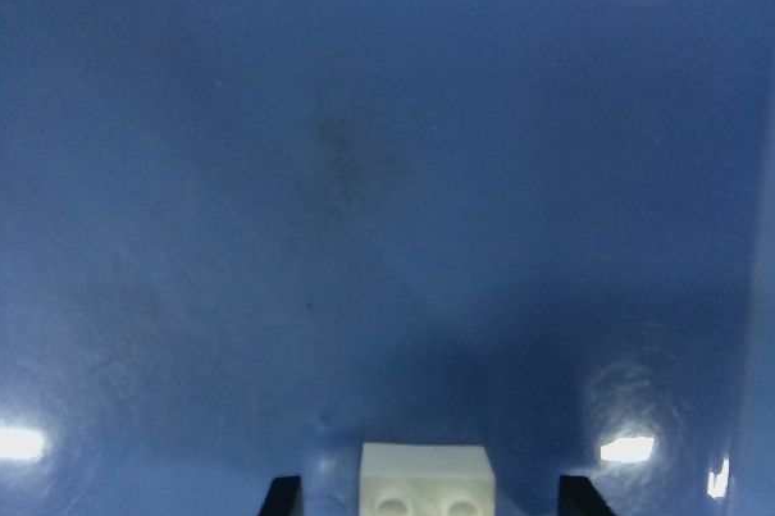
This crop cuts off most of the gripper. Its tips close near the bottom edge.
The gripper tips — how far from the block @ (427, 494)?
18 mm in a straight line.
